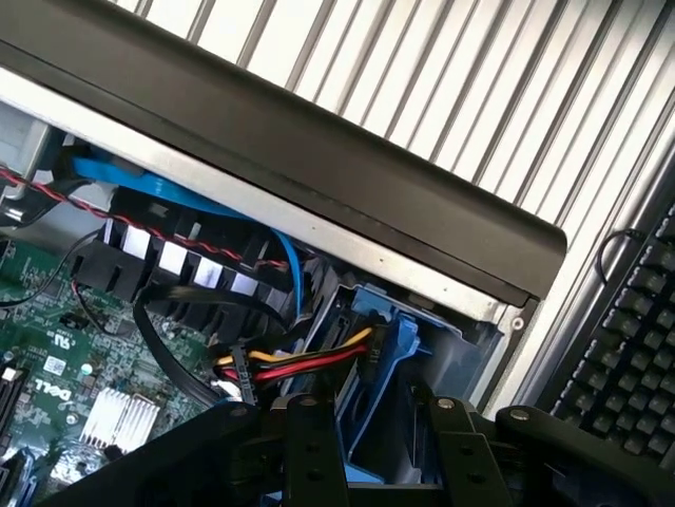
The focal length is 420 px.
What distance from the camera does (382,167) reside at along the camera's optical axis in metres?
0.155

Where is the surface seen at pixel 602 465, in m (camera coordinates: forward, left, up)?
(0.082, -0.053, -0.041)

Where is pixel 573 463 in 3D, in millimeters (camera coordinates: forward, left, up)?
(87, -50, -43)

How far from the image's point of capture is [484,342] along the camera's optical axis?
0.181 m

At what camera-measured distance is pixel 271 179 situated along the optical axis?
0.152 meters

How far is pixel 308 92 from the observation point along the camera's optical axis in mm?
317

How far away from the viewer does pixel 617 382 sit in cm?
32.5

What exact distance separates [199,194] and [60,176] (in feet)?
0.217

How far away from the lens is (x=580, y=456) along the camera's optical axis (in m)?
0.086

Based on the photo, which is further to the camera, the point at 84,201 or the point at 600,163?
the point at 600,163

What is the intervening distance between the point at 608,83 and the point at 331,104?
225 mm

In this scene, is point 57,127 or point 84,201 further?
point 84,201

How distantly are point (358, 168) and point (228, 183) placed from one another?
0.157 ft

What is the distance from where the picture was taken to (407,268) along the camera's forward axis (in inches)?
6.32

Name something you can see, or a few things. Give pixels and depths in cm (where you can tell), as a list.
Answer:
- disk [389, 354]
- keyboard [632, 339]: 32.4 cm

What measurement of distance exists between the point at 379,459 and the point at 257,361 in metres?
0.116

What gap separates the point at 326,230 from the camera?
0.156 meters

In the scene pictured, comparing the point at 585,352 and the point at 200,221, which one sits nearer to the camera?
the point at 200,221
